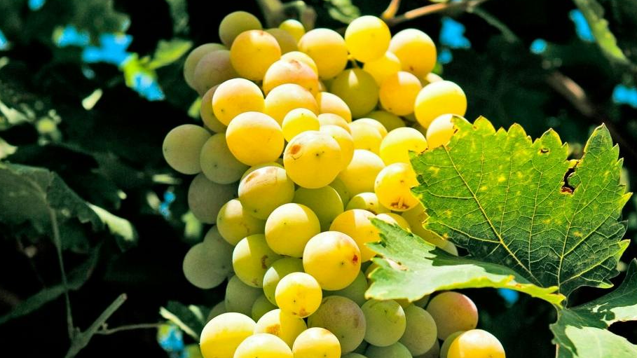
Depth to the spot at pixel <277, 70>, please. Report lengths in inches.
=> 23.9 inches.
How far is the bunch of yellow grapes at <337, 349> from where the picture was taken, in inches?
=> 21.2 inches.
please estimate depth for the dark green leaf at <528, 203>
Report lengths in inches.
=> 20.1 inches.
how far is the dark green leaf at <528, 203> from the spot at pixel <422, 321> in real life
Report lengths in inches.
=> 2.7 inches.
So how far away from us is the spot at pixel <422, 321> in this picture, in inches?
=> 21.9 inches.
